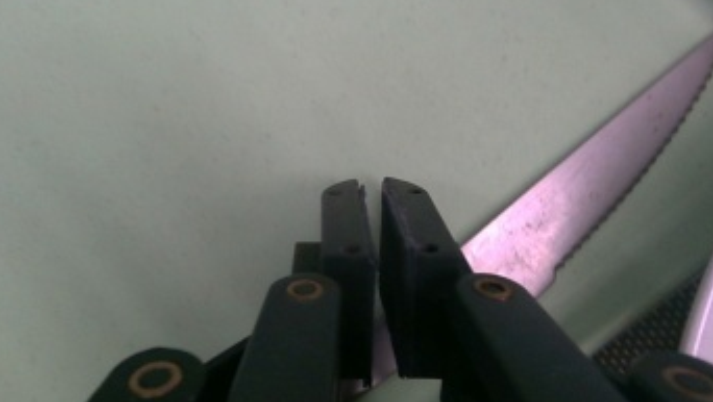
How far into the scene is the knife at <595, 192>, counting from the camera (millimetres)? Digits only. 113
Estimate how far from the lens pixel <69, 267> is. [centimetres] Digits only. 11.8
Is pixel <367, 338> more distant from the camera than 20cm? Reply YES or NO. NO.
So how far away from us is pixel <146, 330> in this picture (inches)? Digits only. 4.6
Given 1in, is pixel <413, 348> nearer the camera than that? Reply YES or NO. NO.
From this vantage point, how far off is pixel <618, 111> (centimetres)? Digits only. 11.5
